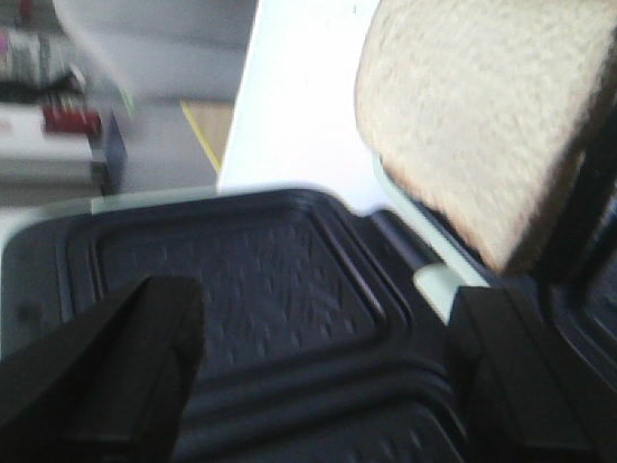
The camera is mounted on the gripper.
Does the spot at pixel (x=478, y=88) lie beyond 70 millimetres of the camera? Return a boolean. true
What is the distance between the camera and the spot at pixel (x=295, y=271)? It's roughly 257 millimetres from the lens.
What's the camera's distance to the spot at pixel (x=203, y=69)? 1113 millimetres, roughly.
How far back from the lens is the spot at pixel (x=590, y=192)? Looks like 196 millimetres.
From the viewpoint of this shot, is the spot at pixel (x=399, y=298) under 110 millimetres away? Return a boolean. false
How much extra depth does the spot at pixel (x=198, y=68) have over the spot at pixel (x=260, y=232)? 837 millimetres more distance.
